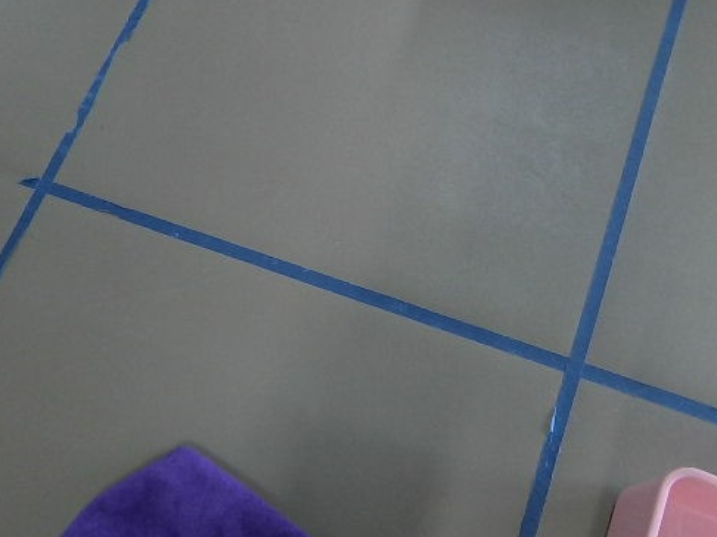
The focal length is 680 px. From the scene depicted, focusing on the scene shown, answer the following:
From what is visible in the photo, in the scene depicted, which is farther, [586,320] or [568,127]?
[568,127]

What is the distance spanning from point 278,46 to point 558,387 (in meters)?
0.327

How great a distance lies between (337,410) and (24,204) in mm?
278

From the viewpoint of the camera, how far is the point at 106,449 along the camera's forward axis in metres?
0.454

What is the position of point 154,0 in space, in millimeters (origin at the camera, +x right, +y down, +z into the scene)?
(-165, -216, 549)

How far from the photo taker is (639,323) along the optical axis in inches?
17.58

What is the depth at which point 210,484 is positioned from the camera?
430mm

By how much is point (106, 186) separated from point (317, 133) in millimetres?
160

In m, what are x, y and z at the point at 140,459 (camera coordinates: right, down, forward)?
(-0.142, 0.124, 0.450)

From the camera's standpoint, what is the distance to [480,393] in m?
0.443

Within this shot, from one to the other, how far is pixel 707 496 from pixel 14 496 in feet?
1.378

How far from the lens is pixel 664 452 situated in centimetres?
42.3

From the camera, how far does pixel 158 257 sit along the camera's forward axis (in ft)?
1.597

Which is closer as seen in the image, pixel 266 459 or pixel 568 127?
pixel 266 459

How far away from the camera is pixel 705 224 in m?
0.461

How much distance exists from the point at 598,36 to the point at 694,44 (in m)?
0.070

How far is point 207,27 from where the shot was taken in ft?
1.766

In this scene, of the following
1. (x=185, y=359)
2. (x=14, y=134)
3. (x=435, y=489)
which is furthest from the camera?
(x=14, y=134)

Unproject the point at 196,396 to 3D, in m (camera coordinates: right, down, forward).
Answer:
(-0.107, 0.085, 0.458)

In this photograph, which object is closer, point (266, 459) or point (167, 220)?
point (266, 459)

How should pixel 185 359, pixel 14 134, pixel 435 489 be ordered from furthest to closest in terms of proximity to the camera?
pixel 14 134, pixel 185 359, pixel 435 489

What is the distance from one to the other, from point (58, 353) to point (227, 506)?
0.161m

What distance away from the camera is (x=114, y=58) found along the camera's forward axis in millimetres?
537
